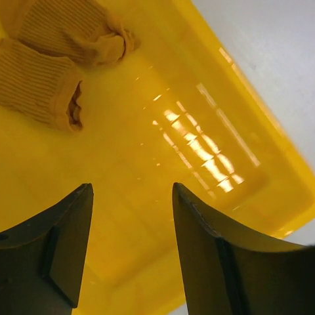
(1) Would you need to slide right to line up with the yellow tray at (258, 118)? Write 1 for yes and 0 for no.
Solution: 1
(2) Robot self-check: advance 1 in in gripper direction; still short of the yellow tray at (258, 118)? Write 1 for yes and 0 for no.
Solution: 1
